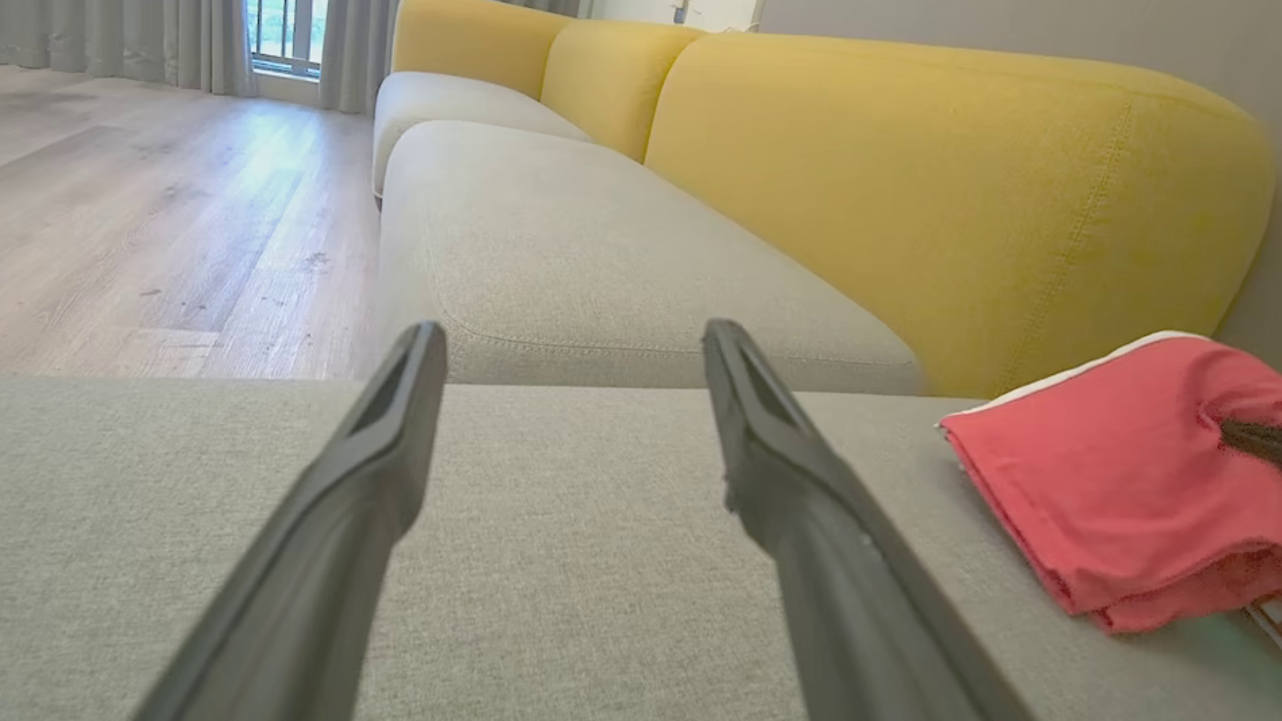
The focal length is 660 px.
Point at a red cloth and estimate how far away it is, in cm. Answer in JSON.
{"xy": [1166, 528], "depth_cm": 27.8}
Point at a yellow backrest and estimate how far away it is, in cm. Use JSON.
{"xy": [1022, 195], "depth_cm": 68.7}
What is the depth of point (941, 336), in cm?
75.4
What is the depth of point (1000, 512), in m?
0.33
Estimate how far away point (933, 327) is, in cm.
76.6
